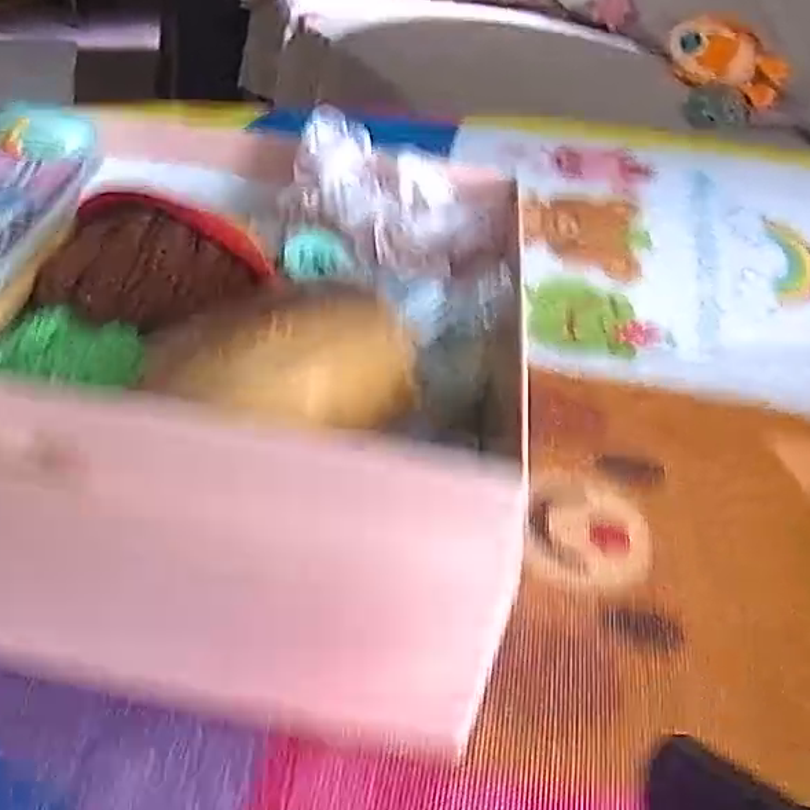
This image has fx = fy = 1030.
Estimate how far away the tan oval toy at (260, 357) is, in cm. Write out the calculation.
True span ≈ 5.5 cm
Edges: (147, 357), (414, 357)
Apparent span = 414 − 147 = 267 px
Depth = focal length × true span ÷ apparent span = 1030 × 5.5 ÷ 267 = 21.2 cm
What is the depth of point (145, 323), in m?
0.230
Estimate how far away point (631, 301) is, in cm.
38.6
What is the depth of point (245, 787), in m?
0.197
